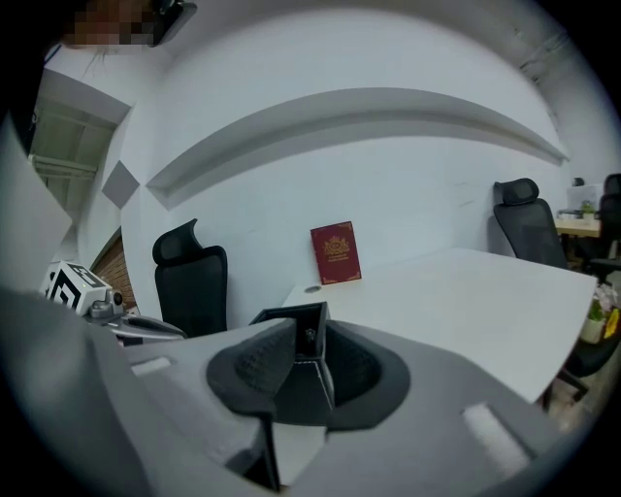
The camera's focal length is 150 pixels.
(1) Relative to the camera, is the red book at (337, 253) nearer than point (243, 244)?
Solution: Yes.
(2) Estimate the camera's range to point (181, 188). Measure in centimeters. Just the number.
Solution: 65.8
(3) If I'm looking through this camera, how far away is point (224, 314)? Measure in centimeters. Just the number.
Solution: 48.6
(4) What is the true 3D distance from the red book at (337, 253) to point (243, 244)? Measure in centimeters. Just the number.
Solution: 42.7
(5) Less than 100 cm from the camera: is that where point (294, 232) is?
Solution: Yes.
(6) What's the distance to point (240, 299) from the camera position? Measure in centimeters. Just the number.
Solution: 66.8
